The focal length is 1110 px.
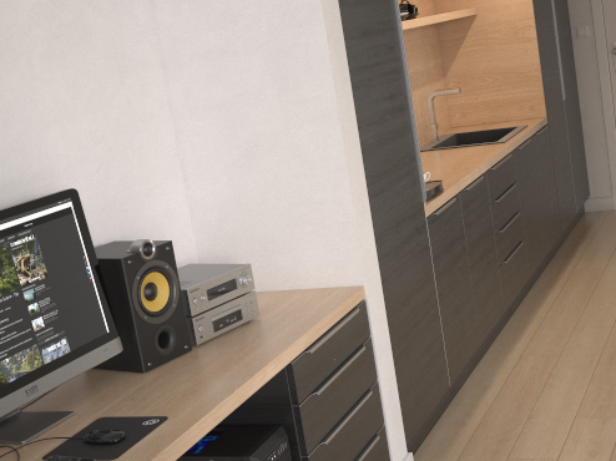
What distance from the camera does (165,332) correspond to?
10.2 feet

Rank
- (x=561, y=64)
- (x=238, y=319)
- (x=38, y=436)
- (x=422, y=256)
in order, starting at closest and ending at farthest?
(x=38, y=436) → (x=238, y=319) → (x=422, y=256) → (x=561, y=64)

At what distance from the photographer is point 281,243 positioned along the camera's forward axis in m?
3.70

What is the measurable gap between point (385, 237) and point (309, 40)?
2.51 feet

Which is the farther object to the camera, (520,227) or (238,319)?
(520,227)

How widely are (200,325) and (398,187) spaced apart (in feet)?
3.63

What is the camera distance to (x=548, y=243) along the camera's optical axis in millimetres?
6362

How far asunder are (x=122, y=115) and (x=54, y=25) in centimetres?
40

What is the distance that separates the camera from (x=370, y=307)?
12.0 ft

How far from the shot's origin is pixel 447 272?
4.48 meters

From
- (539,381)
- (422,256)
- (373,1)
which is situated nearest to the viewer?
(373,1)

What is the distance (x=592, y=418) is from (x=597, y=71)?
403 cm

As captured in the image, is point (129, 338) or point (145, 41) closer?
point (129, 338)

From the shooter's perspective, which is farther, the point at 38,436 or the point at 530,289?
the point at 530,289

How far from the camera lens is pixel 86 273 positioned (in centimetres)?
293

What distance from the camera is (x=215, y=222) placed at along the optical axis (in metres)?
3.78

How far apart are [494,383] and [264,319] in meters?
1.65

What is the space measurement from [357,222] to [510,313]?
2.25 metres

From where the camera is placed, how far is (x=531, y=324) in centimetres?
543

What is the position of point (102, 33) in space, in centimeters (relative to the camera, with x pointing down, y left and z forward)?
(-61, 63, 340)

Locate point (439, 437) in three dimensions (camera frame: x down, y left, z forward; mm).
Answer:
(791, -501, 4206)

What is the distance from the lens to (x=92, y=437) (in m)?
2.53

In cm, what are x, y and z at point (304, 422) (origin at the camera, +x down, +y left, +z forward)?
(54, 1, 312)
